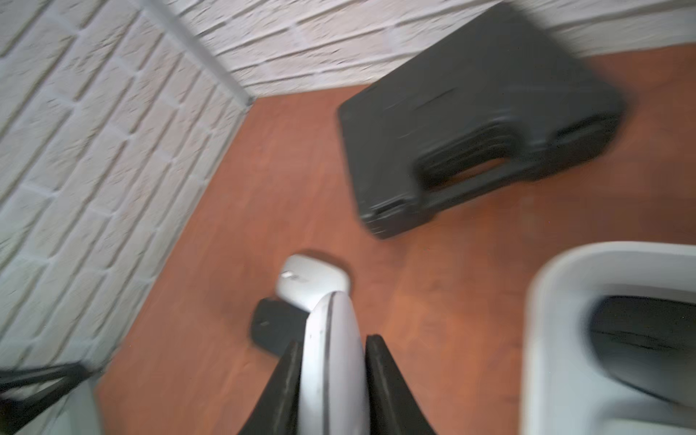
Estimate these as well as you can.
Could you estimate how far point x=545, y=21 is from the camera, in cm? 28.4 centimetres.
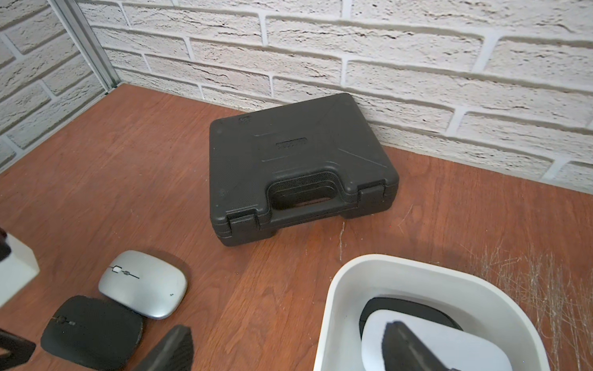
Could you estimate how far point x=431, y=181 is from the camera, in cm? 39.8 centimetres.
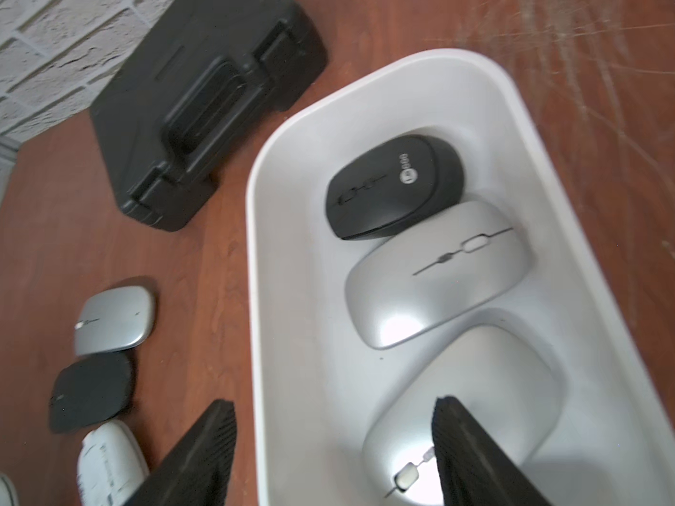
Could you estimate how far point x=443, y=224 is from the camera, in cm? 19.4 centimetres.
